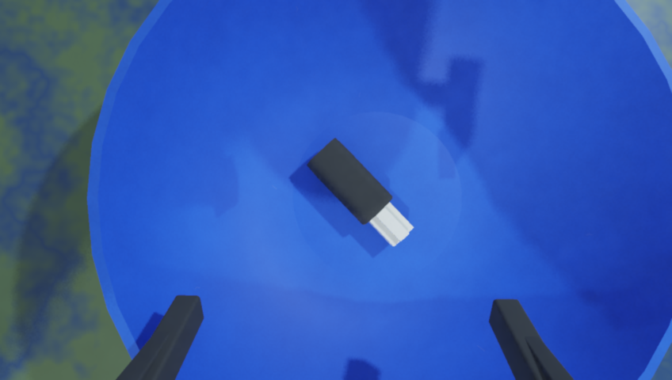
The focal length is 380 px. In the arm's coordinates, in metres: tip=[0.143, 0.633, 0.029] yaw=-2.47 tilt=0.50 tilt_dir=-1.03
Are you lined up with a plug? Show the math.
Plug: pixel (359, 191)
Spot straight below the gripper: (336, 277)
Gap right in the image ≈ 0.009 m
Gap up in the image ≈ 0.037 m
Image right, in the arm's axes = (cos(yaw), sin(yaw)) = (cos(-2.47), sin(-2.47)) = (-0.783, -0.622)
Image up, in the arm's axes = (-sin(yaw), cos(yaw)) = (0.622, -0.783)
Move = gap right × image right + gap up × image up = 0.009 × (-0.783, -0.622) + 0.037 × (0.622, -0.783) = (0.016, -0.035) m
New position = tip + move = (0.143, 0.633) + (0.016, -0.035) = (0.159, 0.598) m
Length of the move = √(0.016² + (-0.035)²) = 0.038 m
Lined up (within 0.02 m)? 0.038 ≥ 0.02, so no
